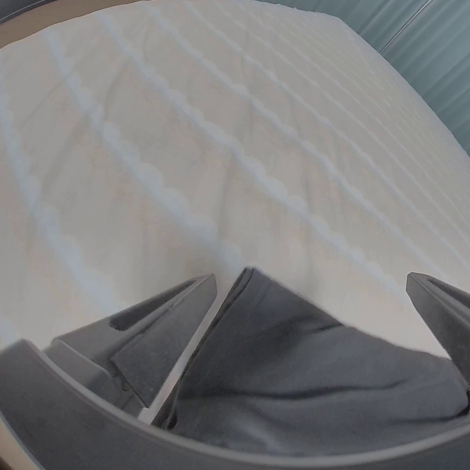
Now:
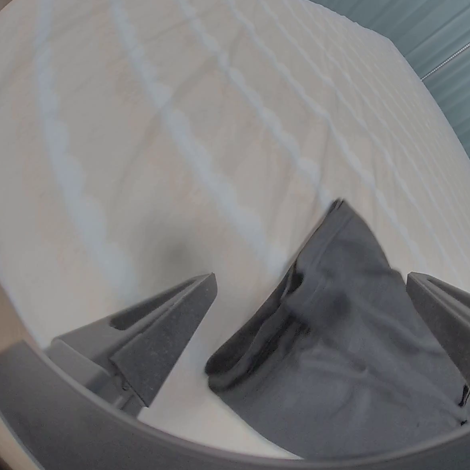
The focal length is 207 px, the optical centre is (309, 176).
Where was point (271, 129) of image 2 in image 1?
[150, 190]
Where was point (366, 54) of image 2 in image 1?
[304, 40]
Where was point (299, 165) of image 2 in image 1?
[189, 226]
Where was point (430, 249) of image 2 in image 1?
[400, 259]
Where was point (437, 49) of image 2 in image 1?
[391, 18]
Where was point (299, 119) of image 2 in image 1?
[189, 162]
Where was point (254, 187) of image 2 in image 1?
[132, 274]
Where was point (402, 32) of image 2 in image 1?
[352, 7]
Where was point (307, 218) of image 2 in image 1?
hidden
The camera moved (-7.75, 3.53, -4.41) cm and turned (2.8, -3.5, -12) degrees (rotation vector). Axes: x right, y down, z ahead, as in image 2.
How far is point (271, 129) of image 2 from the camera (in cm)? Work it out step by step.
Same point in image 1: (150, 190)
Lens distortion: too large to triangulate
Estimated depth: about 18.3 cm
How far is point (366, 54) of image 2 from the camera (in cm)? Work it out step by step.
Same point in image 1: (304, 40)
Lens distortion: too large to triangulate
Estimated depth: about 52.4 cm
